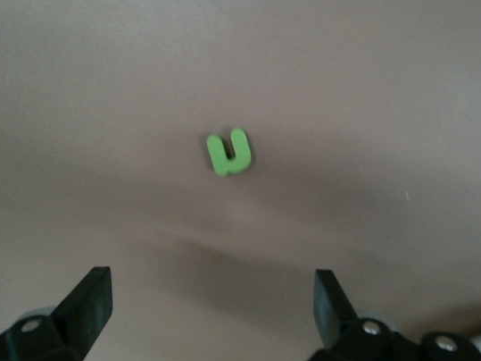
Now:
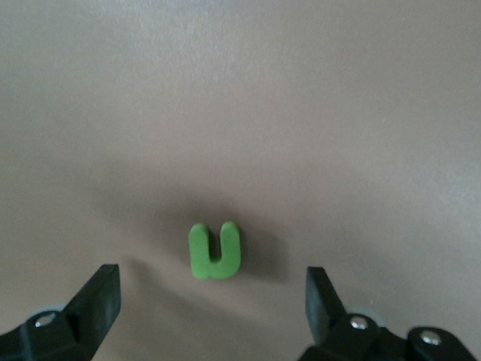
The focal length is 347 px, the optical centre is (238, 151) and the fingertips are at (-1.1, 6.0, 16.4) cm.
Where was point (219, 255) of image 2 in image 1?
[233, 154]
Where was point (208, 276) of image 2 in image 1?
[228, 172]
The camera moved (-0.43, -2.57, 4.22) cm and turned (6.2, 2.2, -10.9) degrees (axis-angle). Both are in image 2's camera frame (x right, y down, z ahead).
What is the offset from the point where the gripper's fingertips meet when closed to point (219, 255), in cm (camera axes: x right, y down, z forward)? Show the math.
In image 1: (233, 154)
Lens distortion: small
With the camera's turn undone = (233, 154) rotated by (-6.2, -2.2, 10.9) degrees = (216, 189)
Disparity in y = 189 − 255 = -66 px
Pixels from centre = 189 − 151 = 38 px
Depth = (focal length × move down − pixels from centre × move ahead) / disparity = (347 × (-2.57) − 38 × 4.22) / (-66) = (-891.79 − 160.36) / (-66) = -1052.15 / (-66) = 15.9 cm
Right of the camera = (x − centre x) × depth / focal length = (219 − 238) × 15.9 / 347 = -0.9 cm
Down from the camera = (y − centre y) × depth / focal length = (255 − 151) × 15.9 / 347 = 4.8 cm
Offset = (right, down, depth) − fingertips = (-0.9, 4.8, 15.9) − (-1.1, 6.0, 16.4) = (0.2, -1.2, -0.5) cm
Would closing now pinch that exact spot? maybe
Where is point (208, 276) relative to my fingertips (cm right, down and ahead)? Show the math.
In image 1: (228, 172)
Lens distortion: small
With the camera's turn undone = (228, 172) rotated by (-6.2, -2.2, 10.9) degrees = (207, 206)
Disparity in y = 206 − 276 = -70 px
Pixels from centre = 206 − 151 = 55 px
Depth = (focal length × move down − pixels from centre × move ahead) / disparity = (347 × (-2.57) − 55 × 4.22) / (-70) = (-891.79 − 232.1) / (-70) = -1123.89 / (-70) = 16.1 cm
Right of the camera = (x − centre x) × depth / focal length = (208 − 238) × 16.1 / 347 = -1.4 cm
Down from the camera = (y − centre y) × depth / focal length = (276 − 151) × 16.1 / 347 = 5.8 cm
Offset = (right, down, depth) − fingertips = (-1.4, 5.8, 16.1) − (-1.1, 6.0, 16.4) = (-0.3, -0.2, -0.3) cm
Would closing now pinch that exact spot? yes
